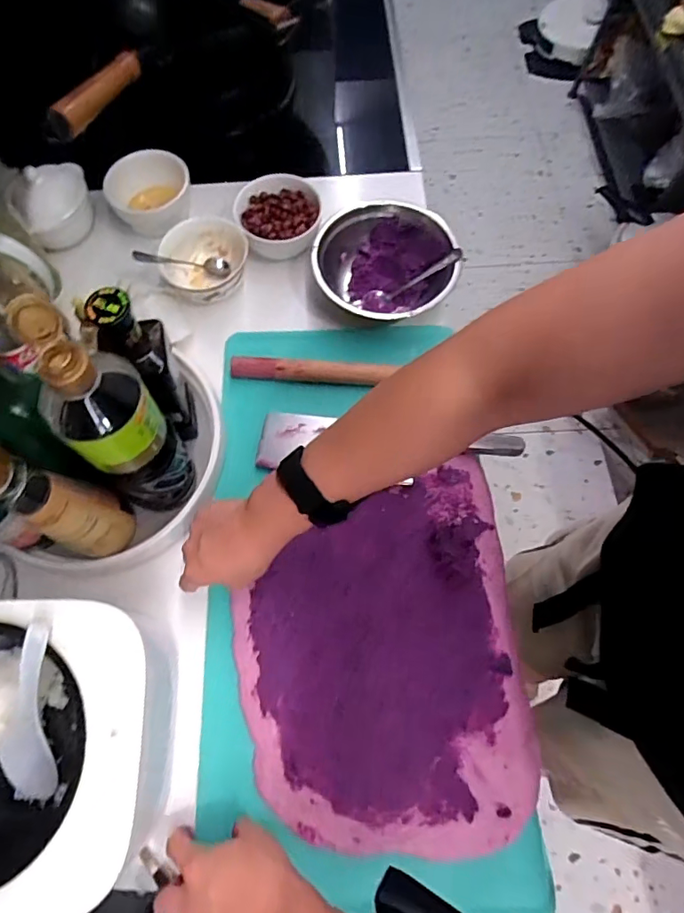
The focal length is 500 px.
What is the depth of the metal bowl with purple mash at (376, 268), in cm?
66.9
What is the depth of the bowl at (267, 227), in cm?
69.1
